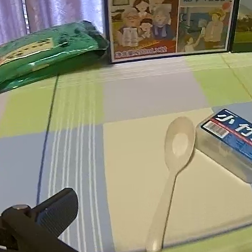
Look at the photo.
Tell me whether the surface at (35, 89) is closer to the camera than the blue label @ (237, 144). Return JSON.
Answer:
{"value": false}
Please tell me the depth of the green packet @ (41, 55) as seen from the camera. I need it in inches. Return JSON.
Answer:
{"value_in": 16.1}
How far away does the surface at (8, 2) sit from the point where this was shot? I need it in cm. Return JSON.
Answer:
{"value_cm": 114.7}
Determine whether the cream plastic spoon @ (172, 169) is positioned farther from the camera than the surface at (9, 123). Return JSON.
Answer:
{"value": false}
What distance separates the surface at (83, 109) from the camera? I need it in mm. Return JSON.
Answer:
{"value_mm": 369}
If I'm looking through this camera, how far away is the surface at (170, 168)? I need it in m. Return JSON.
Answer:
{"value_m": 0.286}
